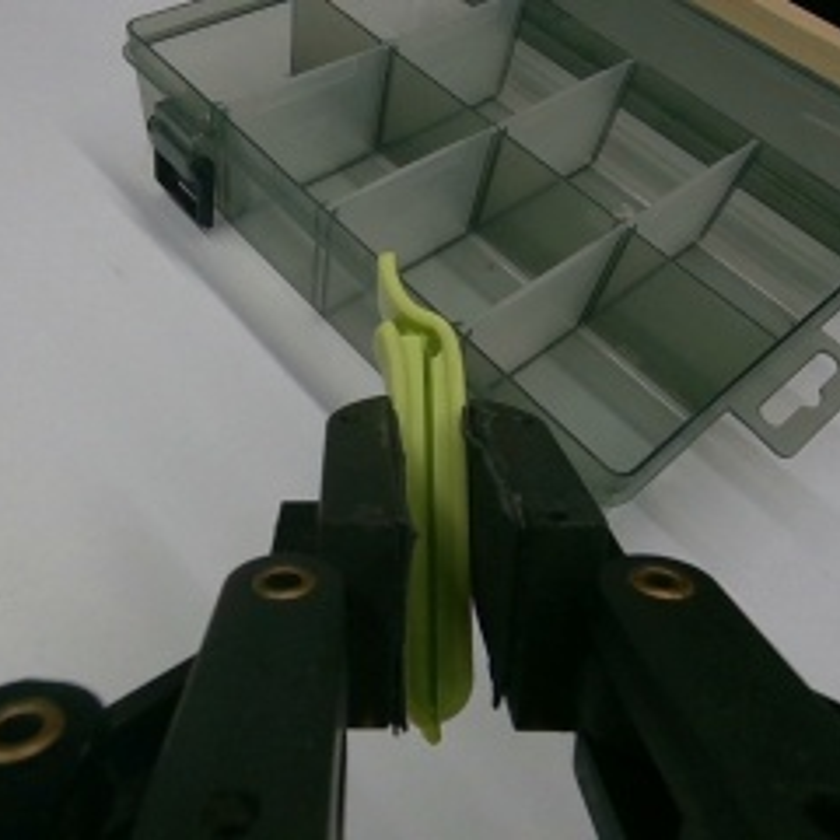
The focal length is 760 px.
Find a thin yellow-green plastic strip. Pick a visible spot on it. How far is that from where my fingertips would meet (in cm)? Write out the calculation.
Where the fingertips would meet: at (426, 463), depth ~ 11.2 cm
Thin yellow-green plastic strip: at (432, 509), depth ~ 8.9 cm
Ahead = object depth - fingertip depth = 8.9 - 11.2 = -2.3 cm
Right of the fingertips ~ -0.1 cm
Down from the fingertips ~ 0.4 cm
Distance = sqrt(ahead**2 + right**2 + down**2) = sqrt((-2.3)**2 + (-0.1)**2 + 0.4**2) = 2.3 cm
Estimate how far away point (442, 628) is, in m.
0.09
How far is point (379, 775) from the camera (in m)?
0.16
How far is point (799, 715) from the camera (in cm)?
5.4
